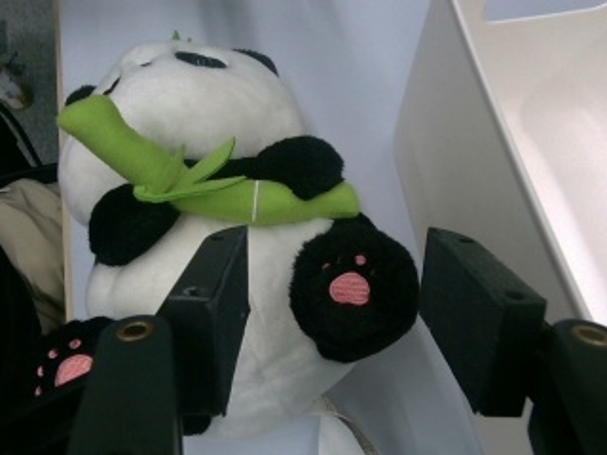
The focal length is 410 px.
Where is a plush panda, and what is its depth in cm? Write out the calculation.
Position in the image: (188, 110)
Opposite edges: (103, 81), (325, 391)
Span in pixels = √((325 − 103)² + (391 − 81)²) = 381 px
Physical span ≈ 18.9 cm
Depth = focal length × physical span ÷ span in pixels = 410 × 18.9 ÷ 381 = 20.3 cm
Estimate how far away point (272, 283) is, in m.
0.166
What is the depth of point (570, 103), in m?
0.316
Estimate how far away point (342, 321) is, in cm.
14.1
